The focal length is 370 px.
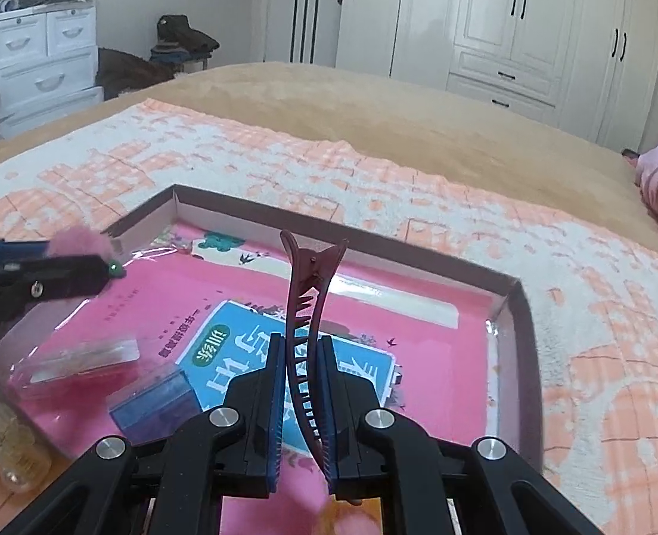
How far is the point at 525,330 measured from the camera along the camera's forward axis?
21.8cm

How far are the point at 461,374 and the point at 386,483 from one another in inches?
6.81

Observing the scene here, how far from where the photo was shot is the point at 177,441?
0.067 m

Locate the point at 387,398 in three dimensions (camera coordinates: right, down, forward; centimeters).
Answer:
(3.5, 7.6, 20.2)

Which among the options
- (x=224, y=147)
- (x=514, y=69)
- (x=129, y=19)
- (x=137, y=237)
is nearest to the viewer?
(x=137, y=237)

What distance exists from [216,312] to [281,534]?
14.8 centimetres

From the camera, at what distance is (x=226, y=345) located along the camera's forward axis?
21.5cm

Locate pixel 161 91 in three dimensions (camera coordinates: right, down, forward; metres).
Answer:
(-0.411, -0.438, 0.766)

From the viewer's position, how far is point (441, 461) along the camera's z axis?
71 mm

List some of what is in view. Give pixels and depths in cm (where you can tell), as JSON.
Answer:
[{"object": "small blue case", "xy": [152, 404], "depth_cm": 14.5}, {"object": "maroon toothed hair clip", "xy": [308, 336]}, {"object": "shallow box", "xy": [518, 336], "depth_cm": 22.3}, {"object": "blue card", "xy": [238, 359], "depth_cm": 20.9}]

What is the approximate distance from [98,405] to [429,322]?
8.80 inches

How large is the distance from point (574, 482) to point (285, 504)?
0.559 ft

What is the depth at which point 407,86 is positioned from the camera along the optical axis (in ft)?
4.181

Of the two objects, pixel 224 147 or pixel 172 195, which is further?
pixel 224 147

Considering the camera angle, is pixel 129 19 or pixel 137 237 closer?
pixel 137 237

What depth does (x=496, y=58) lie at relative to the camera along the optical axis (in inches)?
78.03

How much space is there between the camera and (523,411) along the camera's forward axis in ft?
0.579

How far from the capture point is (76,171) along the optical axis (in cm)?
37.4
